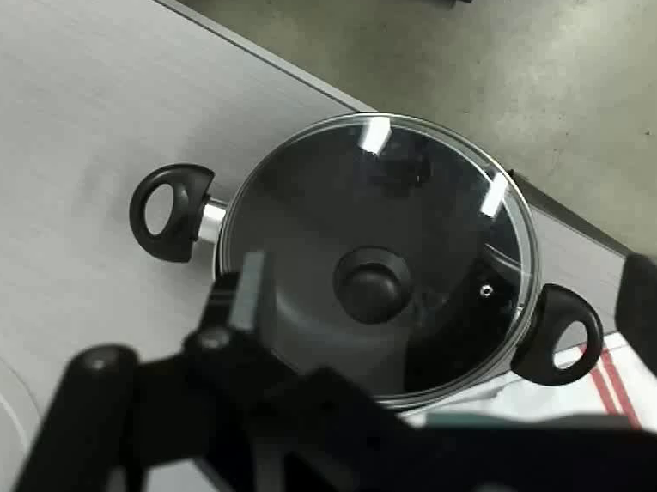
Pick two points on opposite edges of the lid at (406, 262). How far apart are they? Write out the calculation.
Actual size: about 24.5 cm
Endpoints: (236, 196), (531, 311)
Size in pixels = sqrt((531 - 236)^2 + (311 - 196)^2) = 317 px
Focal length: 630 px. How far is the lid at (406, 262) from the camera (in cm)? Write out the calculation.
Depth = focal length * actual size / size in pixels = 630 * 24.5 / 317 = 48.7 cm
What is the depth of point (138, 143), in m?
0.588
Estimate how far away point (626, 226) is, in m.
1.473
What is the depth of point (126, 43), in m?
0.571
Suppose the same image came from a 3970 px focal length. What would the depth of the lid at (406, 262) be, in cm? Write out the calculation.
Depth = focal length * actual size / size in pixels = 3970 * 24.5 / 317 = 306.8 cm
